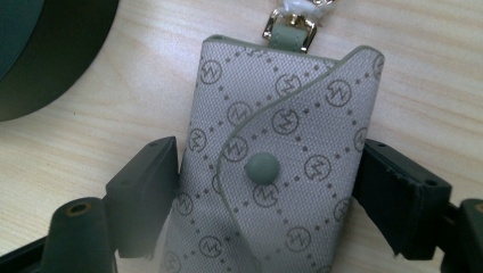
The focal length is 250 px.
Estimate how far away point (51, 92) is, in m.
0.106
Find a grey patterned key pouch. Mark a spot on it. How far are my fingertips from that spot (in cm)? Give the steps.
Where the fingertips would meet: at (260, 150), depth: about 11.2 cm
Grey patterned key pouch: at (273, 171), depth: about 7.7 cm
Ahead = object depth - fingertip depth = 7.7 - 11.2 = -3.5 cm
Right of the fingertips: about 0.1 cm
Down from the fingertips: about 0.4 cm
Distance = sqrt(ahead^2 + right^2 + down^2) = sqrt((-3.5)^2 + 0.1^2 + 0.4^2) = 3.5 cm
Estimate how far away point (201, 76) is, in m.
0.087
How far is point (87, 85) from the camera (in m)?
0.111
